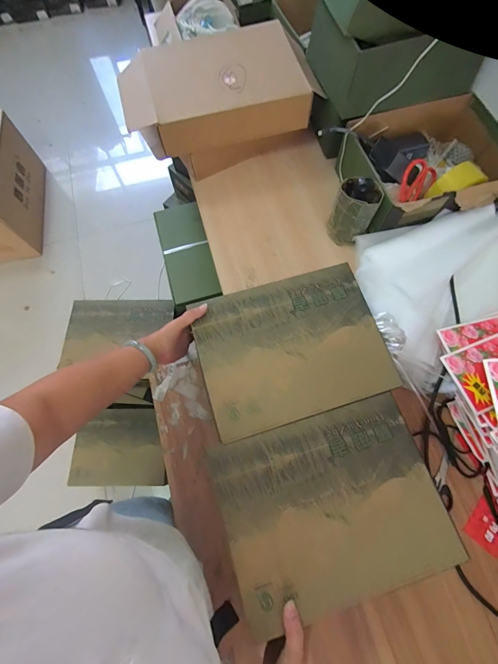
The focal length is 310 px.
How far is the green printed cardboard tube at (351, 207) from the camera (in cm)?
68.5
